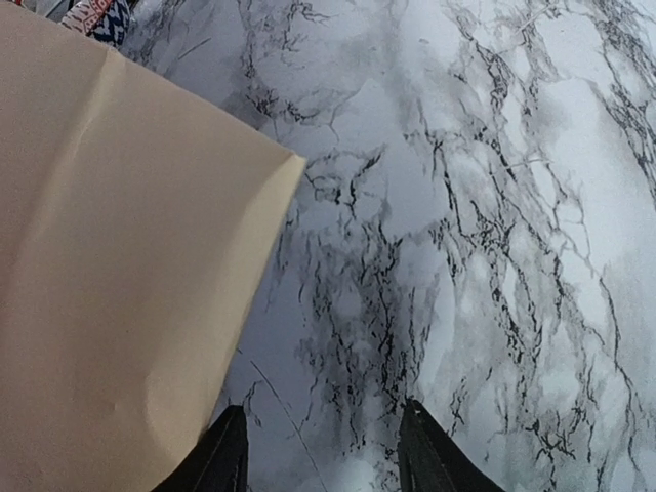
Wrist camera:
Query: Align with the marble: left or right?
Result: right
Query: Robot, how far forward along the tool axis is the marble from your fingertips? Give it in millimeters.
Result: 50 mm
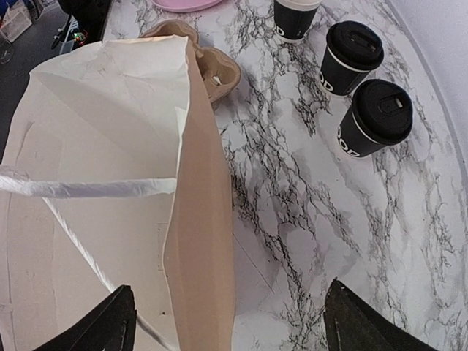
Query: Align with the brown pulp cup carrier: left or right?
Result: left
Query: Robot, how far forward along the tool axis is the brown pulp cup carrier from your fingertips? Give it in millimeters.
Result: 363 mm
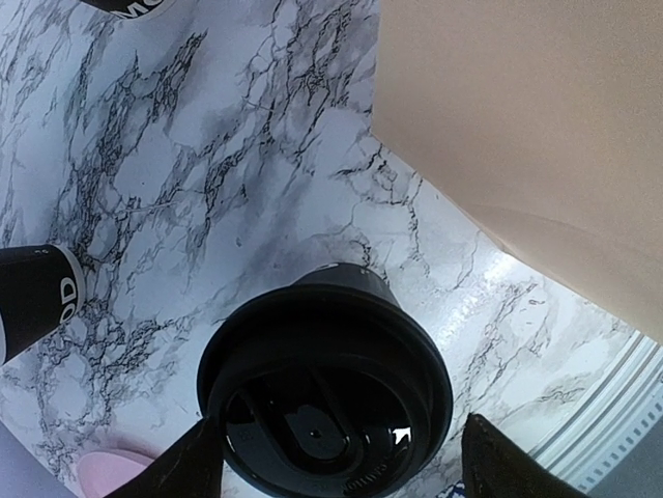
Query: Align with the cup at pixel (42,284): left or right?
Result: left
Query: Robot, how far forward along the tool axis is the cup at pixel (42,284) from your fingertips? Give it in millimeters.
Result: 94 mm
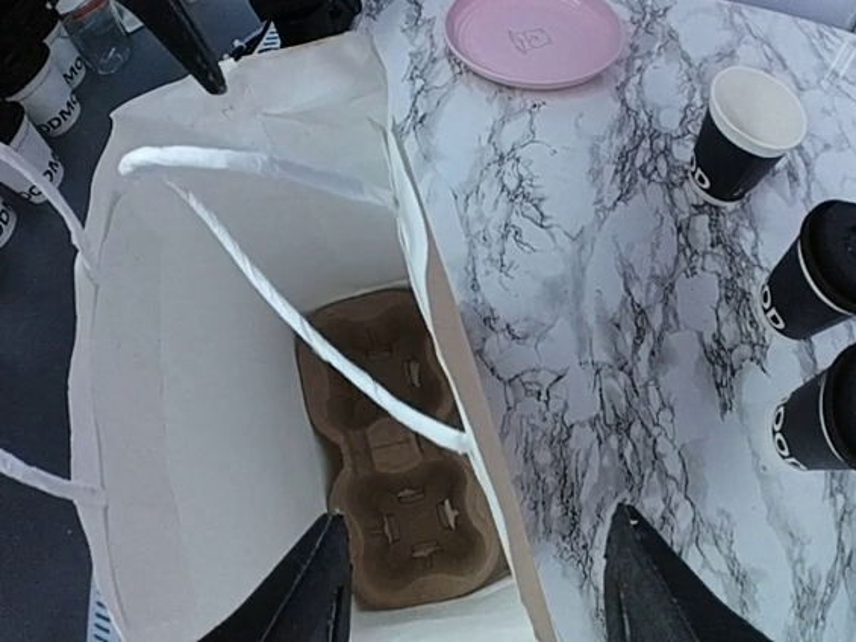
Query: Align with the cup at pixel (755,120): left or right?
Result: right
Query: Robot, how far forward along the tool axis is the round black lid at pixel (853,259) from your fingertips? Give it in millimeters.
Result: 203 mm
